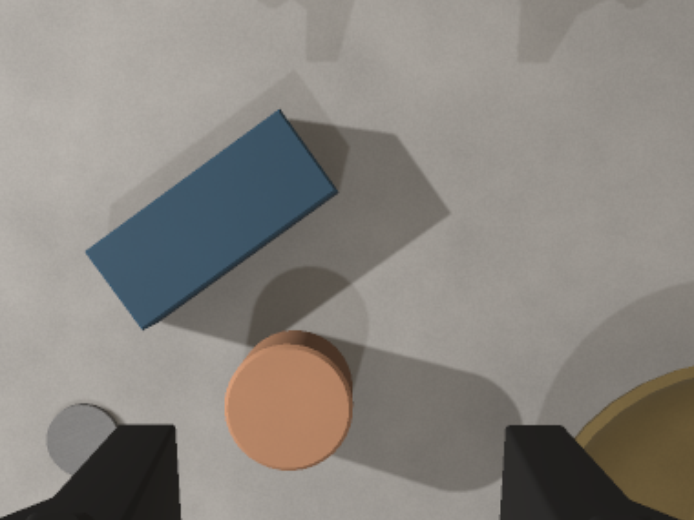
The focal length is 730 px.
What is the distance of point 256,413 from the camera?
188mm

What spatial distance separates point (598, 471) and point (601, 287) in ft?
0.449

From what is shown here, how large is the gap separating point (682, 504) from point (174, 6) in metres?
0.205

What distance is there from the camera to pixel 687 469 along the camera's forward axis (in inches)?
8.34

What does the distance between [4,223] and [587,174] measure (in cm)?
17.0

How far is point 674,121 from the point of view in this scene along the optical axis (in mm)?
211

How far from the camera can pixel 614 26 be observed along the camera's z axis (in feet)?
0.689

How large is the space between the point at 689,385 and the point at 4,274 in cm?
19.7

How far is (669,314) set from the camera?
21.4cm

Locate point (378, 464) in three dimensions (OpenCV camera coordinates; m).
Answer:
(0.009, 0.061, 0.216)

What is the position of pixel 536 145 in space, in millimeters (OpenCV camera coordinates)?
(54, -33, 212)

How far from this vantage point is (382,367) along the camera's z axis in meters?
0.215

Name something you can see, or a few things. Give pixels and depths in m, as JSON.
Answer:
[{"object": "cylinder", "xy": [291, 402], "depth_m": 0.188}, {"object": "coin", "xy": [77, 435], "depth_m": 0.214}, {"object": "block", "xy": [212, 221], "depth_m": 0.194}]

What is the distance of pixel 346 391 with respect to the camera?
188 millimetres

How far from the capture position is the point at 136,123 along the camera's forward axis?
0.693 feet
